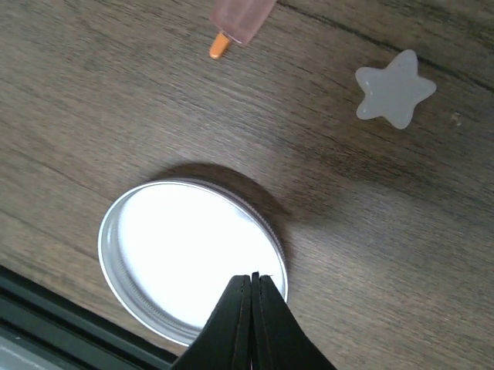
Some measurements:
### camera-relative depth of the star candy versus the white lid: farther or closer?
Closer

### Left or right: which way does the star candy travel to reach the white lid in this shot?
Left

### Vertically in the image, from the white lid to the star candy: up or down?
Up

